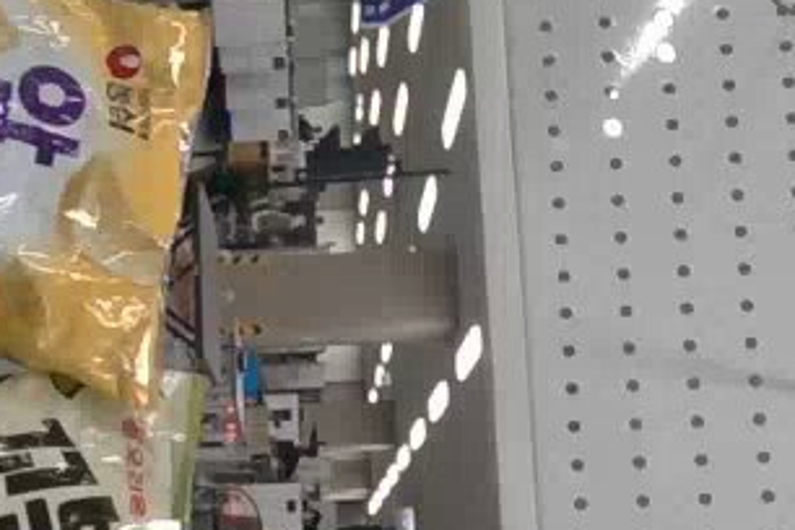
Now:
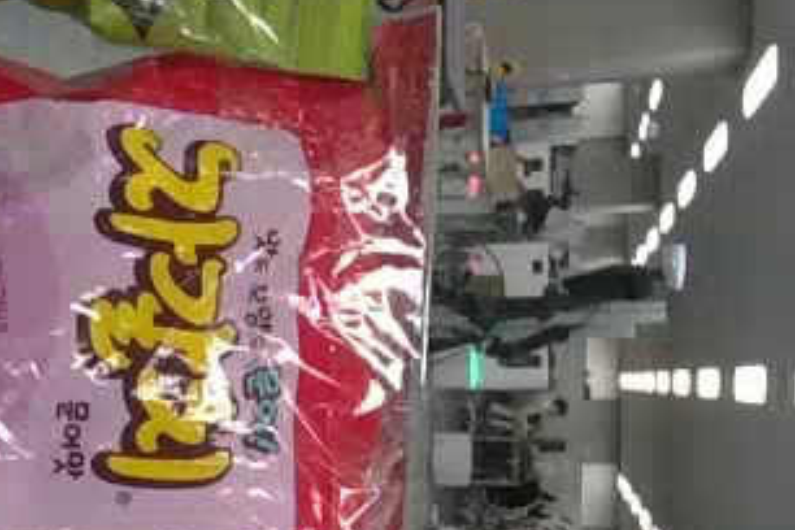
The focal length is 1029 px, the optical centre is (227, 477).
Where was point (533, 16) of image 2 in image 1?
[279, 287]
